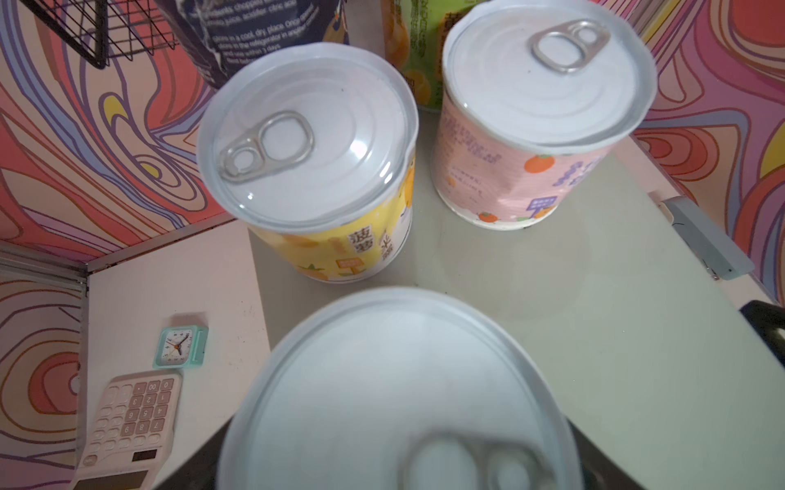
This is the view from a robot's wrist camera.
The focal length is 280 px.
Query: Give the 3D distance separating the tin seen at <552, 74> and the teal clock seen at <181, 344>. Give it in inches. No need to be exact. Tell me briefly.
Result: Looks like 23 inches.
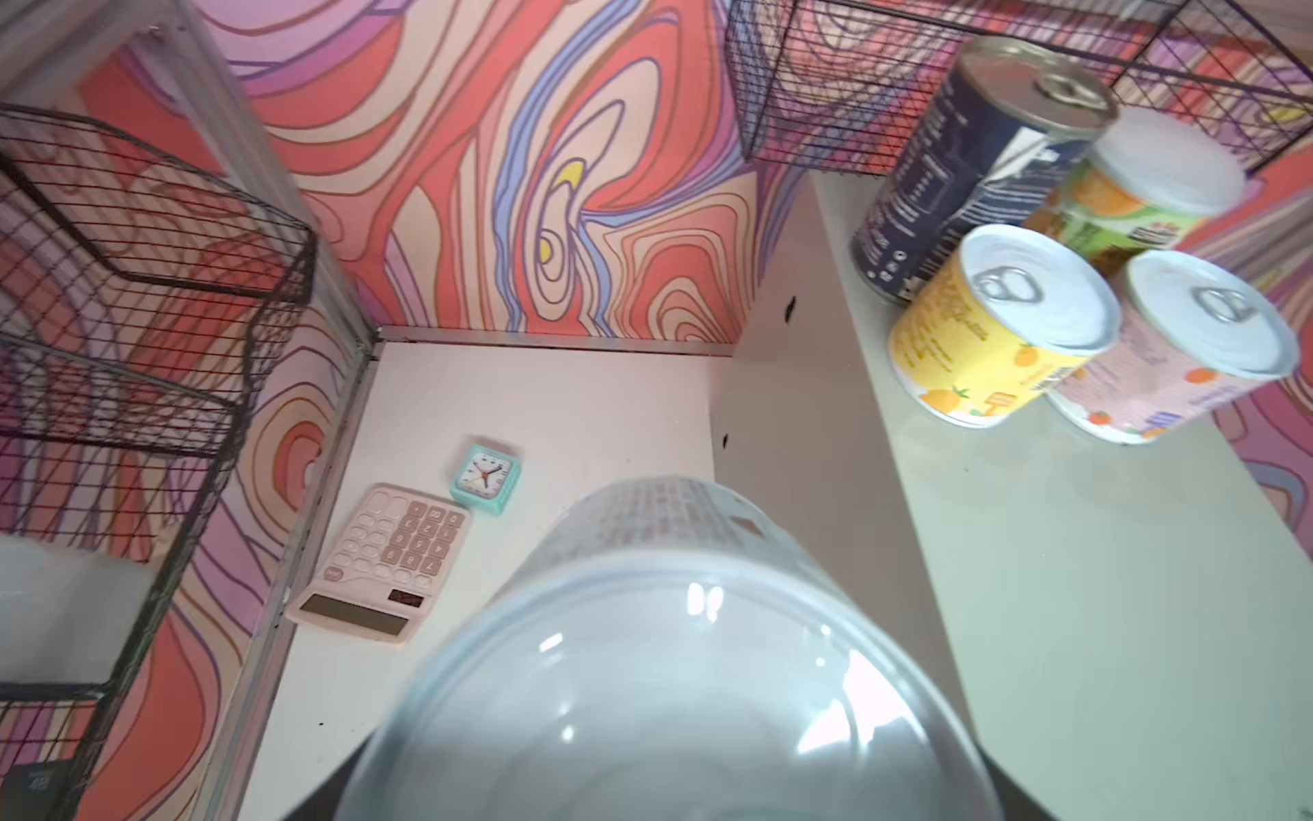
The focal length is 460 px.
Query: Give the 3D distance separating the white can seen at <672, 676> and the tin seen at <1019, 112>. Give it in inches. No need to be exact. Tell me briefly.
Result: Looks like 10 inches.
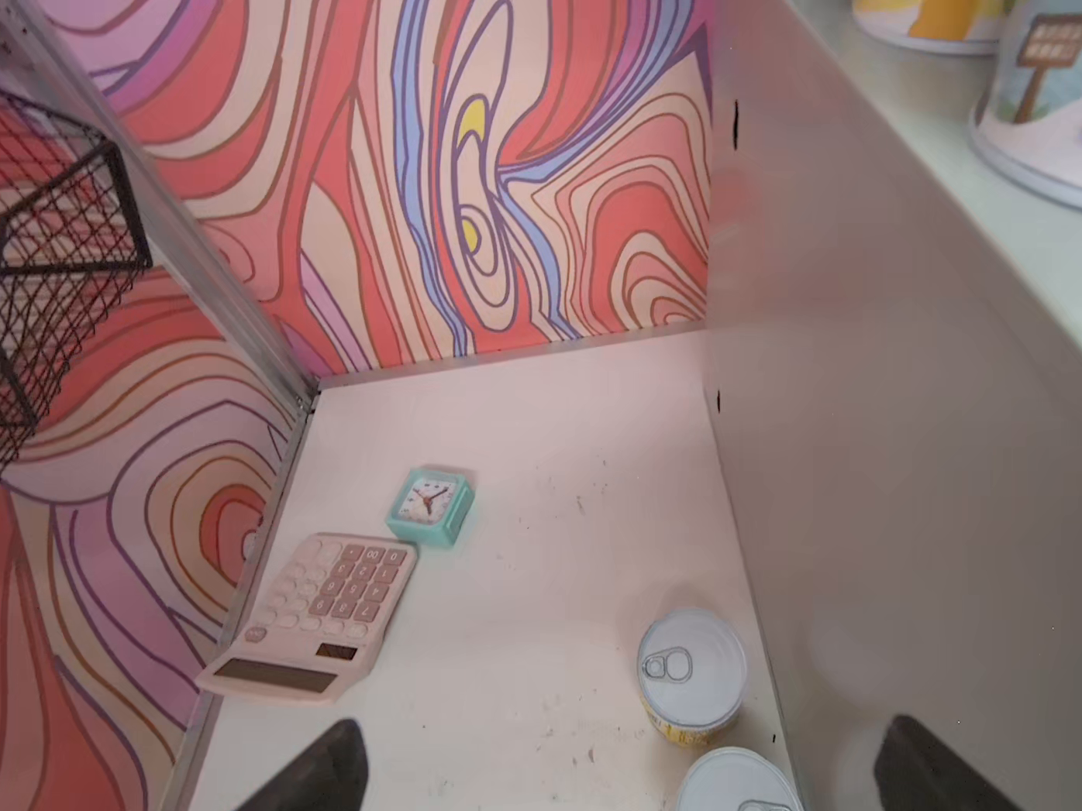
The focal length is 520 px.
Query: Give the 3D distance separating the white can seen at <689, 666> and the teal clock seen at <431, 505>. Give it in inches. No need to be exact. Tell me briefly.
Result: Looks like 11 inches.
